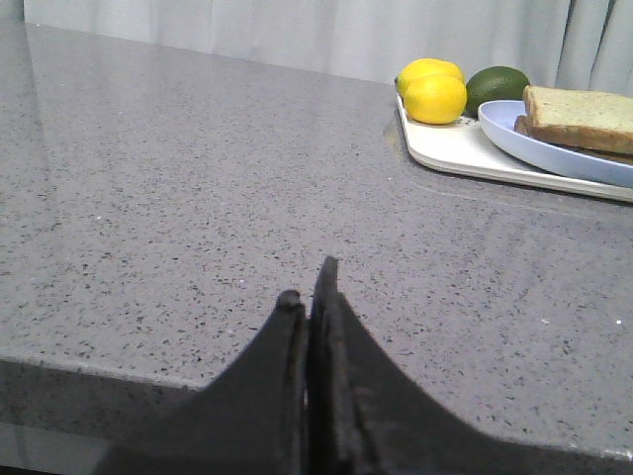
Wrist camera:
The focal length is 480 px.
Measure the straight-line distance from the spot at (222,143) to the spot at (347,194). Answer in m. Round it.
0.13m
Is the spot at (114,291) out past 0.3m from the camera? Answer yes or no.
No
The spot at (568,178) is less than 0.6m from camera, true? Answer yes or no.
Yes
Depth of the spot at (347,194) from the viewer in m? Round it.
0.37m
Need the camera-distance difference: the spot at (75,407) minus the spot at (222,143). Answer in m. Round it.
-0.23m
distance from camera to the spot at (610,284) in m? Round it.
0.30m
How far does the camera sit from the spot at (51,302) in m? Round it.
0.22m
